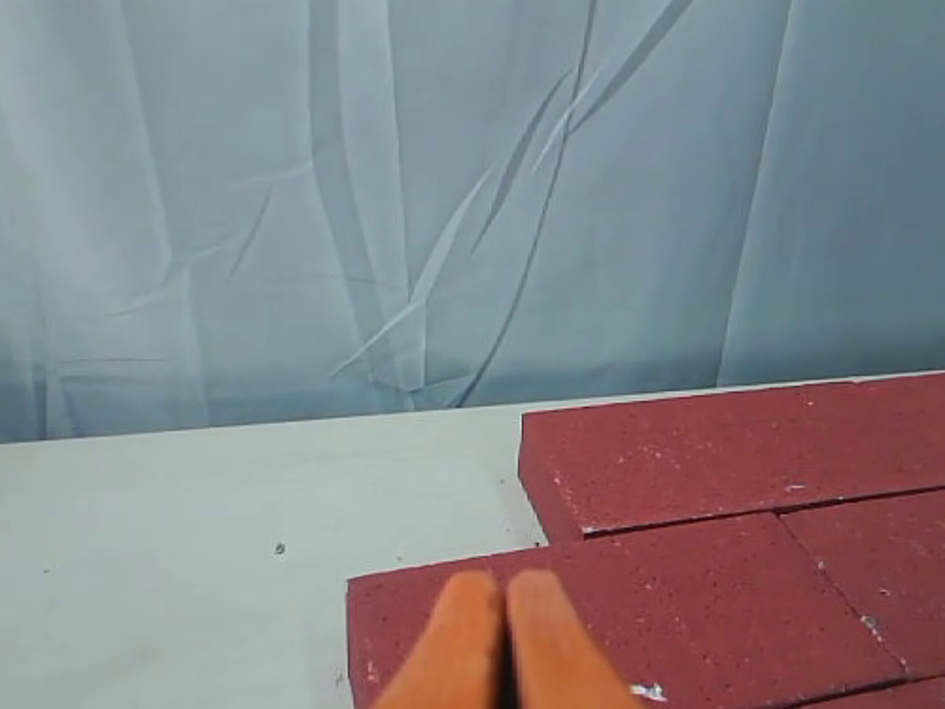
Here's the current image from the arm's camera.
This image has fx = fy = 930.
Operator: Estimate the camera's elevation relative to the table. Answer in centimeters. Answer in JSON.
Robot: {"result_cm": 36.4}
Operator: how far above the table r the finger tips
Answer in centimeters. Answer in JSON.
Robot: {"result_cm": 27.5}
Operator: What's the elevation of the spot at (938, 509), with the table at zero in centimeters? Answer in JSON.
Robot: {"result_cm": 5.2}
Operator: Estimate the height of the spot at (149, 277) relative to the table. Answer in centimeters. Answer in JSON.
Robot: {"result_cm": 9.8}
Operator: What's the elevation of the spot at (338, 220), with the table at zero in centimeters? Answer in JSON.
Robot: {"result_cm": 13.5}
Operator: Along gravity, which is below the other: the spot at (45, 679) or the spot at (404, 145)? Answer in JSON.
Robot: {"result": "spot at (45, 679)"}
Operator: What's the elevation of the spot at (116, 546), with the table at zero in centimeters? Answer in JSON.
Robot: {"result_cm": 0.0}
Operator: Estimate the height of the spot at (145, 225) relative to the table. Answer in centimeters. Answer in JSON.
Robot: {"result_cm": 13.4}
